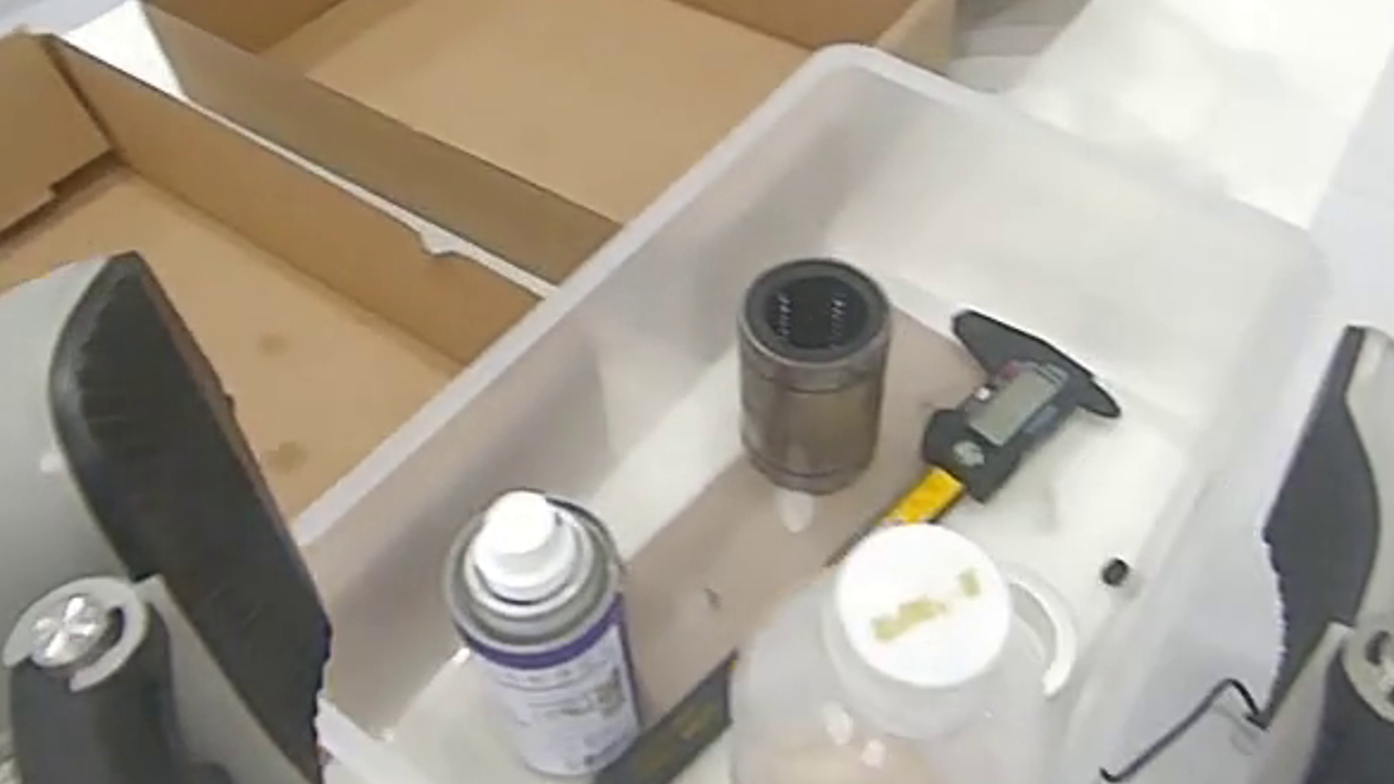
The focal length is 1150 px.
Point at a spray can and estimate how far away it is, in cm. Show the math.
Position in the image: (554, 630)
Opposite edges: (467, 646), (626, 626)
Size in pixels = √((626 − 467)² + (646 − 626)²) = 160 px
Physical size ≈ 3.9 cm
Depth = focal length × physical size / size in pixels = 1150 × 3.9 / 160 = 28.0 cm
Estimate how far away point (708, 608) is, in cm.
37.9
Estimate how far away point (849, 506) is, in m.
0.406
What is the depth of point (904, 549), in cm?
19.5
